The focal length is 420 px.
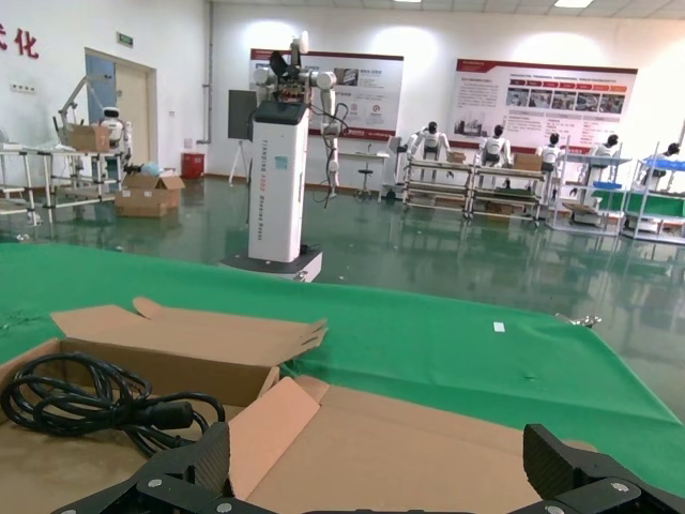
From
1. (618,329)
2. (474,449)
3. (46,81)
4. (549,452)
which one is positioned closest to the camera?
(549,452)

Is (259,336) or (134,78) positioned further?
(134,78)

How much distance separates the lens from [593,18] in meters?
5.720

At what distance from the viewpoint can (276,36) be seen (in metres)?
6.559

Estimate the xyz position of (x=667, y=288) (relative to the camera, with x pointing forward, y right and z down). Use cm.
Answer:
(361.7, 281.5, 25.3)

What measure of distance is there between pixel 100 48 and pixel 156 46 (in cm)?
96.0

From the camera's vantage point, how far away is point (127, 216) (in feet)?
15.415

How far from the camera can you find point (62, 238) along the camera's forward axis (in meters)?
3.769

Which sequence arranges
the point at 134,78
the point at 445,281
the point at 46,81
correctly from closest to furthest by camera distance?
the point at 445,281 < the point at 46,81 < the point at 134,78

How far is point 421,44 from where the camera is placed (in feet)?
20.307

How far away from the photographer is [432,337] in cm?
64.8

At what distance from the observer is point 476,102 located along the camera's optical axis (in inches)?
245.51

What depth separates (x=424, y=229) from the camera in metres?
5.022

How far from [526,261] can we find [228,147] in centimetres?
518.4

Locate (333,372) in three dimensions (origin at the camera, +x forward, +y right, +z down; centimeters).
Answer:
(53.3, -1.4, 14.3)

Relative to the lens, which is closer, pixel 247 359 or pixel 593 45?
pixel 247 359

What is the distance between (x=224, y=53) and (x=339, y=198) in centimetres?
310.5

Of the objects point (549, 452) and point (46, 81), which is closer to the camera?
point (549, 452)

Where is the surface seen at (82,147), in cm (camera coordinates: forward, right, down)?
(468.8, -295.7, -126.9)

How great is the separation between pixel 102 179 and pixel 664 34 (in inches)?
297.09

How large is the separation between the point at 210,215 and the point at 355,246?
6.423ft

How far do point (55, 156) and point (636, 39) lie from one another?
762.9cm

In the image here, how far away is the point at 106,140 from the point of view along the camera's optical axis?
4.830 meters
